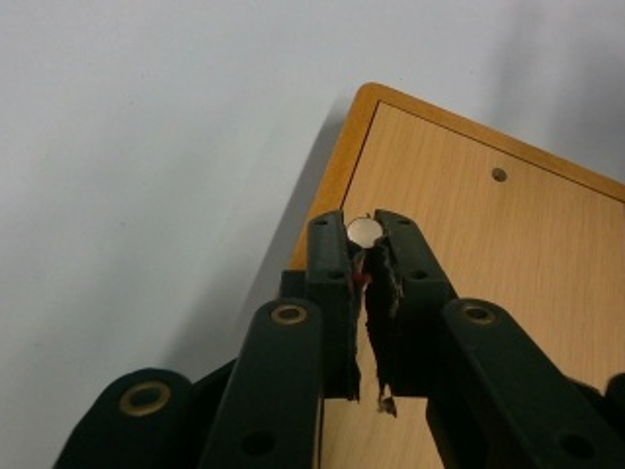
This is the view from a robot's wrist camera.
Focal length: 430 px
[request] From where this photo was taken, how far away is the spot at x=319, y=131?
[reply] 17.3 centimetres
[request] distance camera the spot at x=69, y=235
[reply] 13.7 centimetres
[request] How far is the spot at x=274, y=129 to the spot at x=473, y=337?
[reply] 12.8 centimetres
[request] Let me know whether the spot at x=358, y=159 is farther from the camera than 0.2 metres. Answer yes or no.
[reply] No
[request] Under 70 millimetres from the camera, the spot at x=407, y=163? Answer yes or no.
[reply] No
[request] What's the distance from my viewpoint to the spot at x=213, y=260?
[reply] 14.3 centimetres
